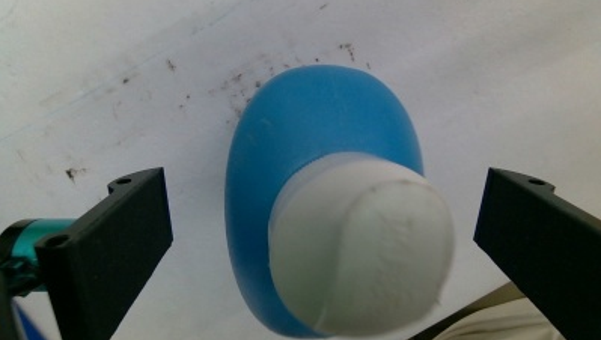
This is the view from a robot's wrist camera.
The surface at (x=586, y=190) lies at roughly 0.283 meters from the camera.
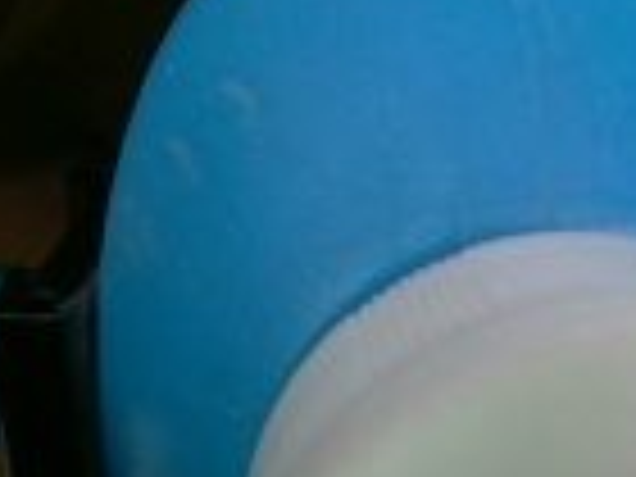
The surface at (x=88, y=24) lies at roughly 0.244 meters from the camera.
